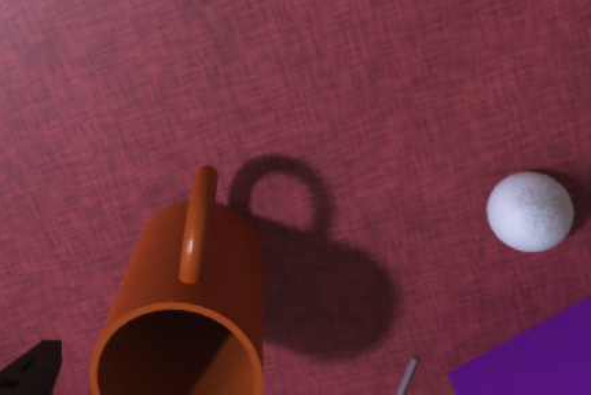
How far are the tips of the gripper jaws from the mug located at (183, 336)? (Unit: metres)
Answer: 0.255m.
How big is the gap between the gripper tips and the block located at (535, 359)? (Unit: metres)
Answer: 0.291m.
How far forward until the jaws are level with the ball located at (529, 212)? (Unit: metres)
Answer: 0.200m.
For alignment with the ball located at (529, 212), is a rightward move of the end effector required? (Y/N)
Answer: Y.
